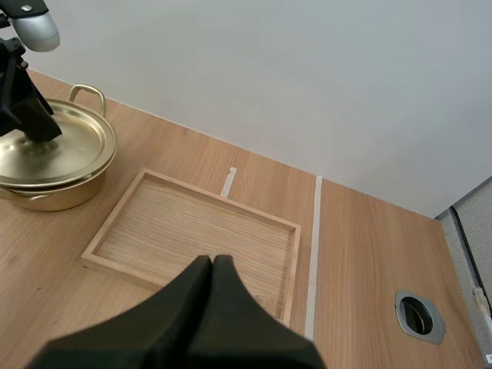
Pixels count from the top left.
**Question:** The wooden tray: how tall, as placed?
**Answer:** 2.3 cm

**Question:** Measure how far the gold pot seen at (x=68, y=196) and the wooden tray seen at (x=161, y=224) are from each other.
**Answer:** 12.1 cm

